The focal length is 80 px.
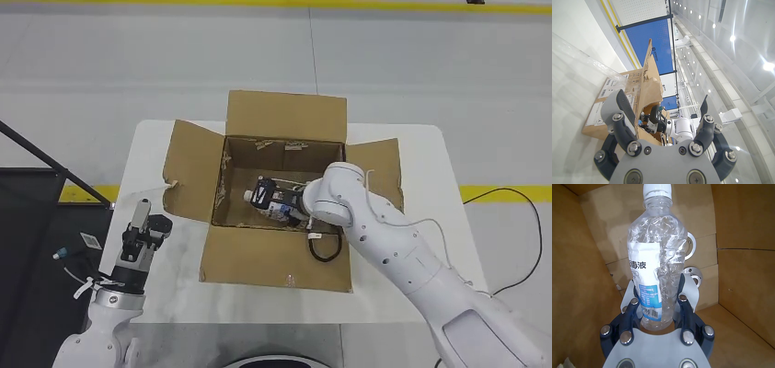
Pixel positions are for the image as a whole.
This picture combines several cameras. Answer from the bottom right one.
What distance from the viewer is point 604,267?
16.0cm

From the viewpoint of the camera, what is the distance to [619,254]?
0.162 m

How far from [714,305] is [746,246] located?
0.549ft

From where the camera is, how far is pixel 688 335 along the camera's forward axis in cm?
5.7

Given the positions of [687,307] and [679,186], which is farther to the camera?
[679,186]

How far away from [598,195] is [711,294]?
12.07 inches

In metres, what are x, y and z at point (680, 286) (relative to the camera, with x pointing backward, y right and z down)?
(-0.098, 0.022, 0.012)

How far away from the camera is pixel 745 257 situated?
118 millimetres

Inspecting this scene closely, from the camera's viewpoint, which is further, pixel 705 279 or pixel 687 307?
pixel 705 279

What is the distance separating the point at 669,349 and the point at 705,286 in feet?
0.598

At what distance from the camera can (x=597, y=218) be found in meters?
0.138

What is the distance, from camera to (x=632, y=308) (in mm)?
75

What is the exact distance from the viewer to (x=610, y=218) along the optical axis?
14.1cm

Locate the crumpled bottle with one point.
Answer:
(657,250)

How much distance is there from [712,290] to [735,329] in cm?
8.8

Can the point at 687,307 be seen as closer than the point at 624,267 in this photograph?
Yes

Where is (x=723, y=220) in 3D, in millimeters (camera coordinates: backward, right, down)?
(-136, 108, -97)

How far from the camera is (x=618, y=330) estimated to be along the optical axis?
0.224 feet

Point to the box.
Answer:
(743,227)
